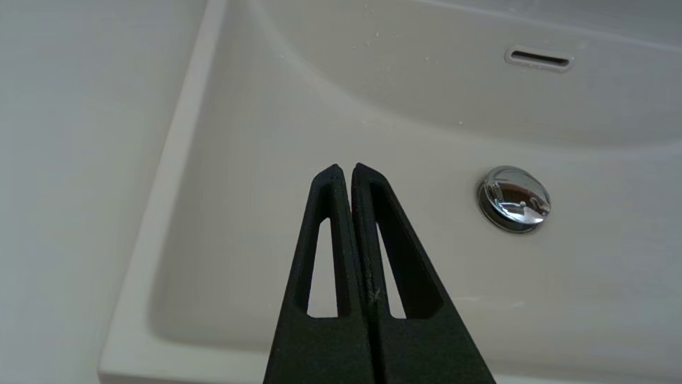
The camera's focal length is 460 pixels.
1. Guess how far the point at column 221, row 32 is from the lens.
13.2 inches
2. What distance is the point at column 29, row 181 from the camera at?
12.8 inches
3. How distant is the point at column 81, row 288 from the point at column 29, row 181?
3.9 inches
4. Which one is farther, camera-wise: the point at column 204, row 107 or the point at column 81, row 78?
The point at column 81, row 78
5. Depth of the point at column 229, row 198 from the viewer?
13.3 inches
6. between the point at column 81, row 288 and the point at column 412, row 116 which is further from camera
The point at column 412, row 116
